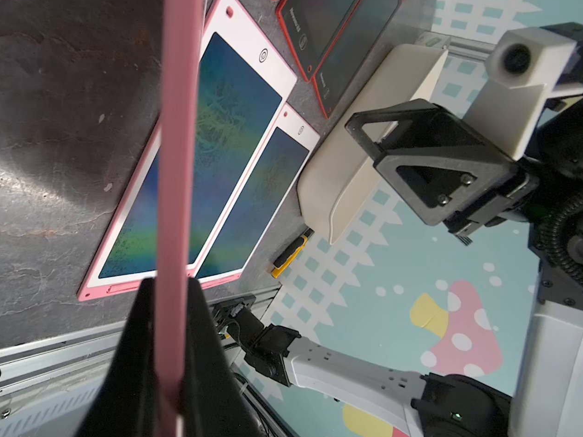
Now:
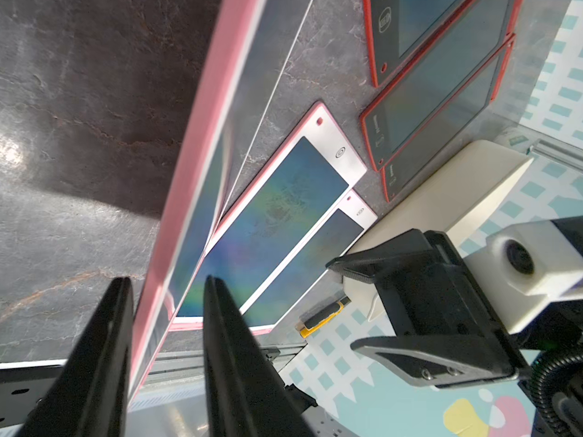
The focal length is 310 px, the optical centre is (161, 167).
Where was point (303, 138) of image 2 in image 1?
[216, 35]
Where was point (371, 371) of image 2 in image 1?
[343, 292]
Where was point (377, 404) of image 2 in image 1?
[356, 327]
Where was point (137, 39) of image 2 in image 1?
out of view
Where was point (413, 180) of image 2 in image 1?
[346, 89]
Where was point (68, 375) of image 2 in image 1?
on the gripper
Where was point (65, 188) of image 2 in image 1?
out of view
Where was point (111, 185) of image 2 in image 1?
out of view
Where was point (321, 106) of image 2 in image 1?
out of view
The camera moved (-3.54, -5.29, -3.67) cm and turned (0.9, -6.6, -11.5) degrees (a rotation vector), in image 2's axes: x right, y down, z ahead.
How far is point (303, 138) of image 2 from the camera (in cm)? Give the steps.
Same point in image 1: (216, 35)
Lens distortion: small, but non-square pixels can throw off triangulation
Depth by eye ≈ 26.8 cm
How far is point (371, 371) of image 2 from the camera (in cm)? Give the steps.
Same point in image 1: (343, 292)
Lens distortion: small, but non-square pixels can throw off triangulation
Depth by eye ≈ 77.3 cm
